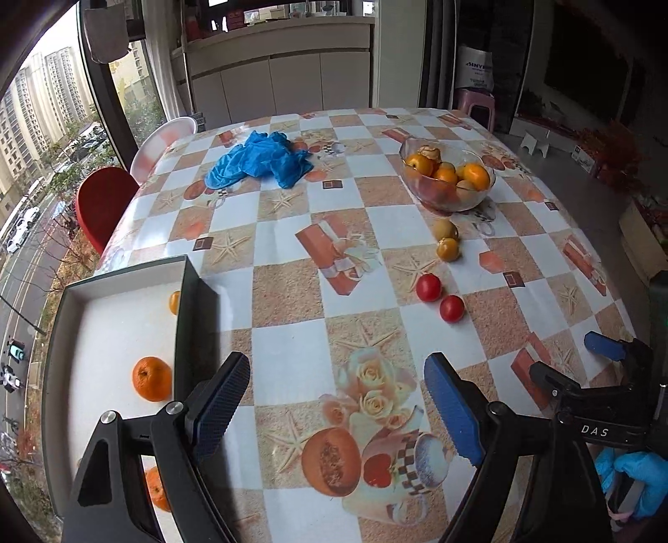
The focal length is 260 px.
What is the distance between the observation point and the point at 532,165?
4.781 ft

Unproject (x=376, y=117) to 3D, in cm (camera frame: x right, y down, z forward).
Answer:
(8.5, -35.7, 46.2)

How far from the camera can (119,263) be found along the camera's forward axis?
25.4cm

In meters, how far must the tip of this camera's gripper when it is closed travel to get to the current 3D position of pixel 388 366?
0.076

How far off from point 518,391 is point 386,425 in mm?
119

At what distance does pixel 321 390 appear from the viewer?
0.180 m

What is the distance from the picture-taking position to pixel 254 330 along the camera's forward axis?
207 mm

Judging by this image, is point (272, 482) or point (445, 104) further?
point (445, 104)

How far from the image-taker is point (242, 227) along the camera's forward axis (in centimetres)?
27.8

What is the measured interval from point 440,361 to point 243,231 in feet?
0.811

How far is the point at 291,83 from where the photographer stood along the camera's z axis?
1.133 m

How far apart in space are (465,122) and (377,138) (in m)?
0.268

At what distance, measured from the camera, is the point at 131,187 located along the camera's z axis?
2.298 feet

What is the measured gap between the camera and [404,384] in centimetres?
18.0

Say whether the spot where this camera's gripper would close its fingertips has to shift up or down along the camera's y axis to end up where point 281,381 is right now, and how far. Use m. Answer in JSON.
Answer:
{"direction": "down", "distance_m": 0.039}

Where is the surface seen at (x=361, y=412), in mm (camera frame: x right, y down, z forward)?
(18, 92, 169)

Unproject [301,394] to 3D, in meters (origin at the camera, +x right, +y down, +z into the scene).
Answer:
(-0.026, 0.081, 0.178)

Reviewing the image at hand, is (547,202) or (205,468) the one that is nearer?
(205,468)

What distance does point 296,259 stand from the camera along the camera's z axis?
248mm

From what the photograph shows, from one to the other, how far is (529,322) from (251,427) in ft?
0.868

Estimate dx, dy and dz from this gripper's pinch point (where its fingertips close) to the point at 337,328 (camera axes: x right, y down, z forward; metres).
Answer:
(0.000, 0.001, 0.077)

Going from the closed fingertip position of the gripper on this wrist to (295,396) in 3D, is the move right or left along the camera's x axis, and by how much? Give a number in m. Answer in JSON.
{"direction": "left", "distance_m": 0.030}

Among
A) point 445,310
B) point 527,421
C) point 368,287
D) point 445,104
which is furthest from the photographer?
point 445,104

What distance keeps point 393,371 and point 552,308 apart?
0.196 metres

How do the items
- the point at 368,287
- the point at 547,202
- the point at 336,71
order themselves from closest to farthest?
the point at 368,287
the point at 547,202
the point at 336,71

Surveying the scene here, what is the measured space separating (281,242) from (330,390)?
15.7 cm

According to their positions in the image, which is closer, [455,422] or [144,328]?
[455,422]
